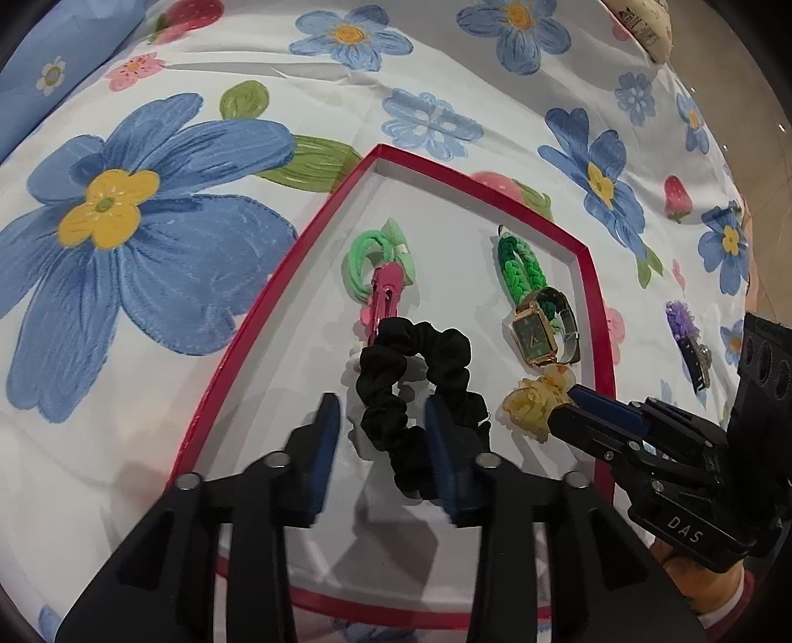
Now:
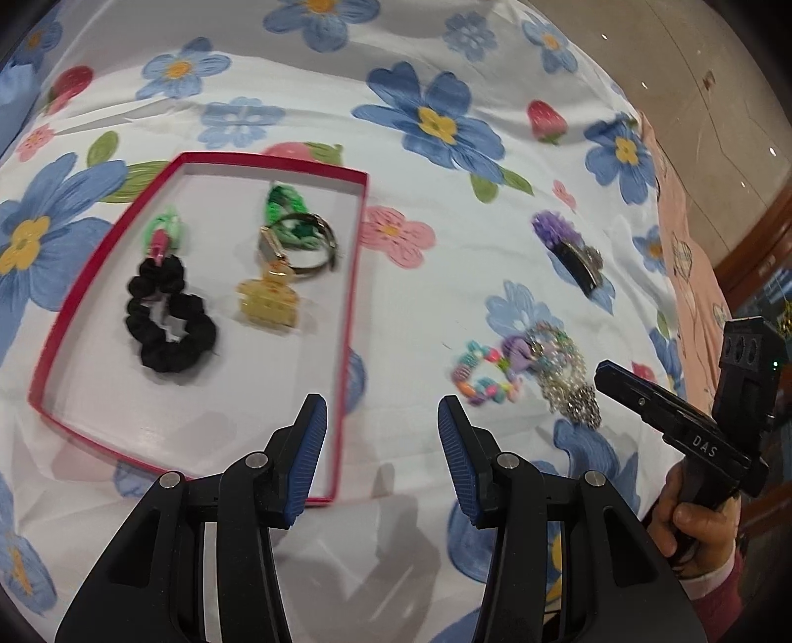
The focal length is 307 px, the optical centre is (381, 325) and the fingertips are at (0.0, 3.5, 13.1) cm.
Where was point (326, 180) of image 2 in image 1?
[545, 239]
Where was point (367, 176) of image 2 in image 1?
[588, 251]
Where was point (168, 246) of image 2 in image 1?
[400, 289]
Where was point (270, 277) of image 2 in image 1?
[548, 376]
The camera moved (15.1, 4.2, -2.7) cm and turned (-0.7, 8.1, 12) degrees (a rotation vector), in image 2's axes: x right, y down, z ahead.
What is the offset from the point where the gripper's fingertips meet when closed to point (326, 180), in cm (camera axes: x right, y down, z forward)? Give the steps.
Same point in image 1: (545, 239)
Lens distortion: too large to triangulate
Depth by eye ≈ 28.8 cm
Right of the camera ≈ -5.7 cm
Down from the camera ≈ -15.0 cm
Offset = (right, down, depth) - fingertips = (-5.7, -15.0, 28.8) - (0.0, 3.5, 13.1) = (-5.7, -18.5, 15.7) cm
Between the fingers? no
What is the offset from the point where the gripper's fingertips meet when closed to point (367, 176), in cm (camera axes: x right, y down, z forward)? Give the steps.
Same point in image 1: (588, 251)
Lens distortion: too large to triangulate
Depth by eye ≈ 28.0 cm
Right of the camera ≈ -1.4 cm
Down from the camera ≈ -14.8 cm
Offset = (right, down, depth) - fingertips = (-1.4, -14.8, 28.0) - (0.0, 3.5, 13.1) = (-1.4, -18.3, 14.9) cm
Between the fingers? no
